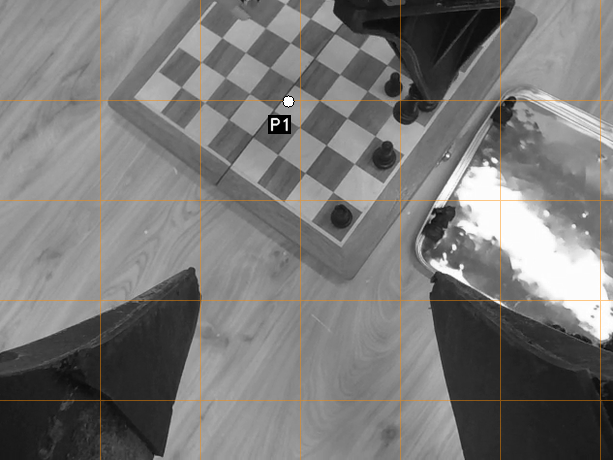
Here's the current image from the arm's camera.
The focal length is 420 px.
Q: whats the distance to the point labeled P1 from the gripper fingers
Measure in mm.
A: 264
